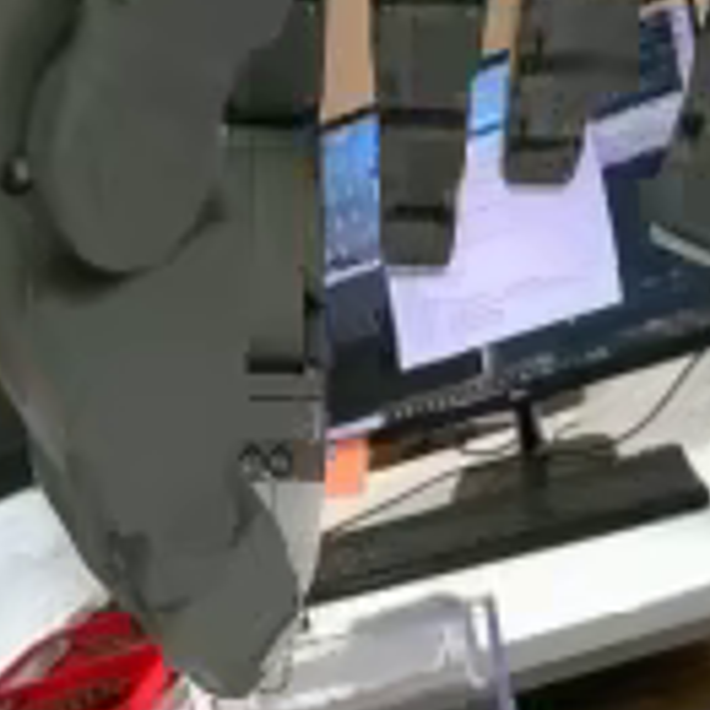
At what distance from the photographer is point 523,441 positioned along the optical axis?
96.7cm

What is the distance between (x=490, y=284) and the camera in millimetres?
915

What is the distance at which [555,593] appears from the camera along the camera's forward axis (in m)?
0.590

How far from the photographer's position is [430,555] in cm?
72.4

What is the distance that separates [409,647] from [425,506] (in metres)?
0.726

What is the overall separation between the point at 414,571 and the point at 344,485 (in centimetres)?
19.7

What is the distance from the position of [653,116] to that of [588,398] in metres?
0.400

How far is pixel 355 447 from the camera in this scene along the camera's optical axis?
3.040 ft

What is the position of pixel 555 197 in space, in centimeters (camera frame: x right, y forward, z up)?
(24.2, 89.9, 14.2)

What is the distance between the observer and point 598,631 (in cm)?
52.6

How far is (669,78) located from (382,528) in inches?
20.51

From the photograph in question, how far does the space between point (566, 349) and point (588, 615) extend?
39.1 centimetres

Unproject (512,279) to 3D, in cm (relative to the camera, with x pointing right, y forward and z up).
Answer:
(19.2, 90.8, 6.9)

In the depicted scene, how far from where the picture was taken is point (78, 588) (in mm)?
1090

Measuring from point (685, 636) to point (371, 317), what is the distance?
511mm

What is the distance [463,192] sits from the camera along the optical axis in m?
0.932

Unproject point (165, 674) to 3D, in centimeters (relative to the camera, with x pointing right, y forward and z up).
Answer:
(-16.6, 64.2, -21.1)

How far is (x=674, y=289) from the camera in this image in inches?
33.77
